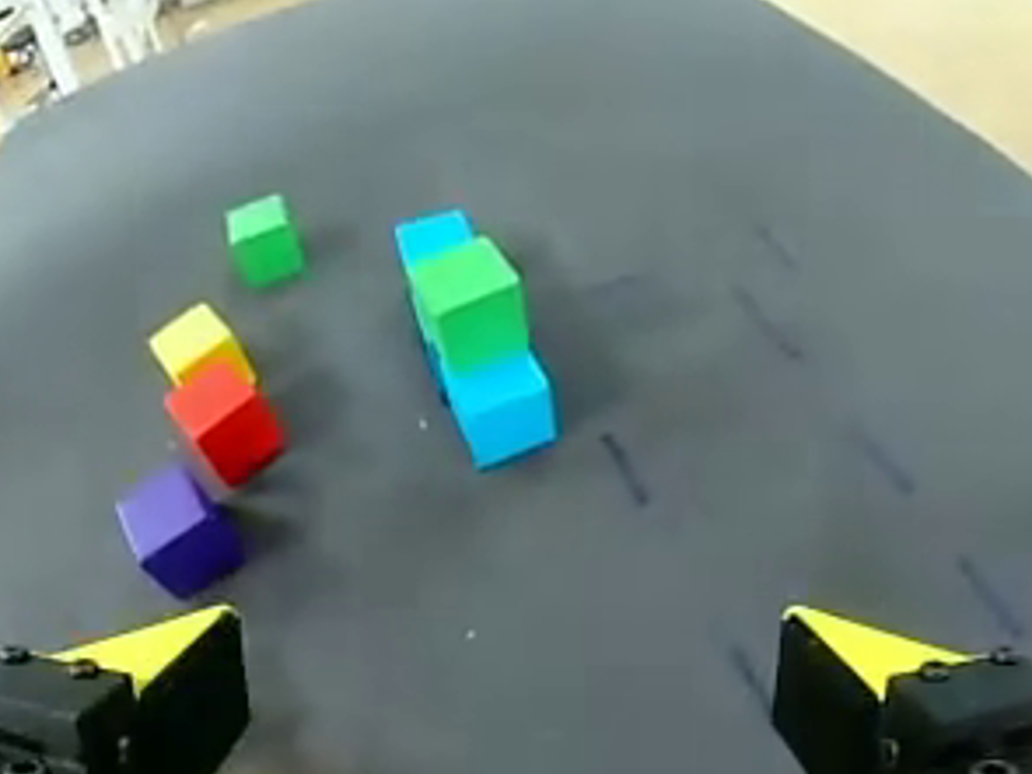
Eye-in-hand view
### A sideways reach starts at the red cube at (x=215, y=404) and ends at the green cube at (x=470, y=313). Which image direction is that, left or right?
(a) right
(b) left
a

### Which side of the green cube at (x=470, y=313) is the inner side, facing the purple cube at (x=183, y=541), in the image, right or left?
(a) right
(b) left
b

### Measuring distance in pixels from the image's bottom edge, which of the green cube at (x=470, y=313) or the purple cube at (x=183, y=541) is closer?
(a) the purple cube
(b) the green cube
a

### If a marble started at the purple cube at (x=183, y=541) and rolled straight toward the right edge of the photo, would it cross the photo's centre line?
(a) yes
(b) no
a

